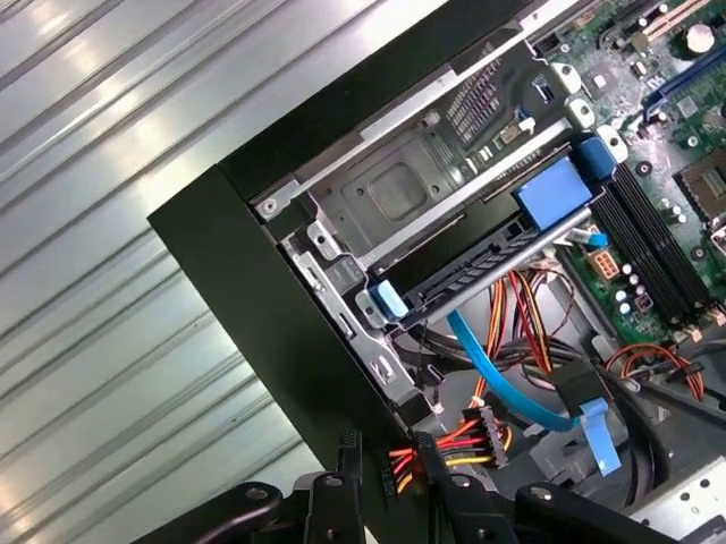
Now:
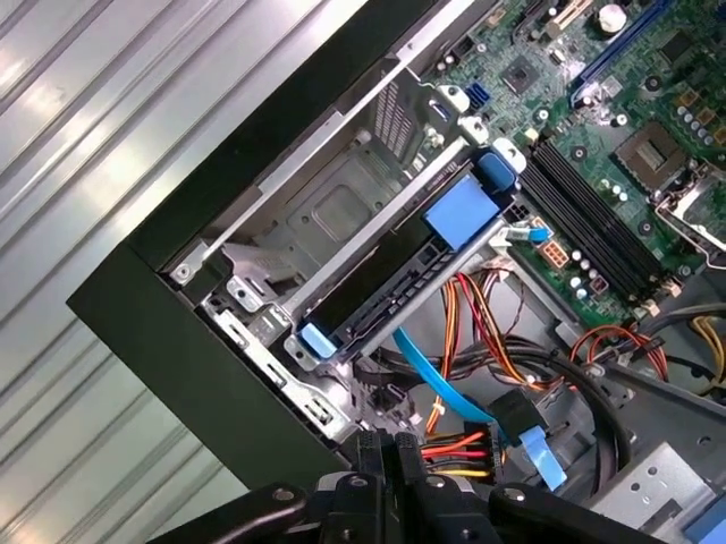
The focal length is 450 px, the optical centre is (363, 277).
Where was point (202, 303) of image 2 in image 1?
[283, 241]
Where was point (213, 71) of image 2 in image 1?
[291, 30]
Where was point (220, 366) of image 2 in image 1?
[293, 307]
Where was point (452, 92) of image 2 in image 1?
[565, 71]
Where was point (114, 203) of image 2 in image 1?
[170, 146]
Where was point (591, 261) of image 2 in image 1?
[640, 277]
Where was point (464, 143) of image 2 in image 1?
[567, 125]
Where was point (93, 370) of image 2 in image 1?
[122, 309]
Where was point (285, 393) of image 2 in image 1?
[352, 346]
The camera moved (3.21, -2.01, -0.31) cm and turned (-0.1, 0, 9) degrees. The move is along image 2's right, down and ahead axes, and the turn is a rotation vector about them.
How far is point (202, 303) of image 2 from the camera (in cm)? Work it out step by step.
Match in image 1: (283, 241)
Lens distortion: small
Without the rotation = (283, 241) rotated by (0.1, 0, -9) degrees = (278, 253)
Disparity in x = 278 − 202 = 76 px
Pixels from centre = 278 − 363 = -85 px
Depth = (focal length × move right − pixels from centre × move ahead) ÷ disparity = (450 × 3.21 − (-85) × (-0.31)) ÷ 76 = (1444.5 − 26.35) ÷ 76 = 1418.15 ÷ 76 = 18.7 cm
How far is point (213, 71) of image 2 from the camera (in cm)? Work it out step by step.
Match in image 1: (291, 30)
Lens distortion: small
Without the rotation = (291, 30) rotated by (0.1, 0, -9) degrees = (253, 43)
Disparity in x = 253 − 213 = 40 px
Pixels from centre = 253 − 363 = -110 px
Depth = (focal length × move right − pixels from centre × move ahead) ÷ disparity = (450 × 3.21 − (-110) × (-0.31)) ÷ 40 = (1444.5 − 34.1) ÷ 40 = 1410.4 ÷ 40 = 35.3 cm
